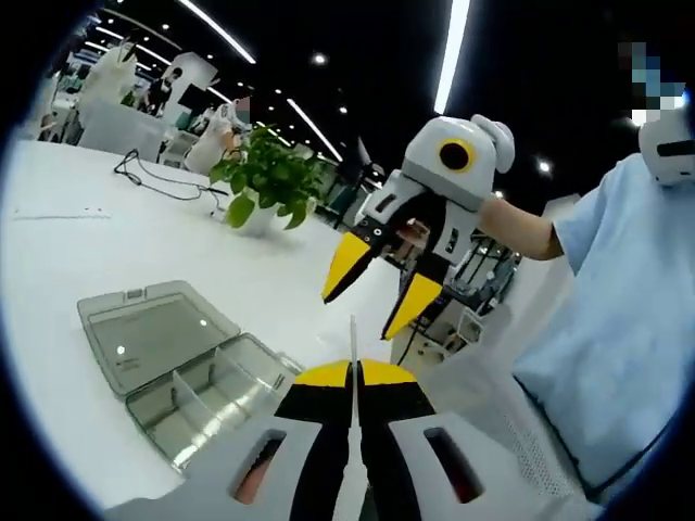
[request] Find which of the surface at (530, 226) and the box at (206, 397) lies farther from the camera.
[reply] The surface at (530, 226)
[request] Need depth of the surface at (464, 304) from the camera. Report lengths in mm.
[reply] 2787mm
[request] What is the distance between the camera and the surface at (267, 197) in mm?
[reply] 582mm
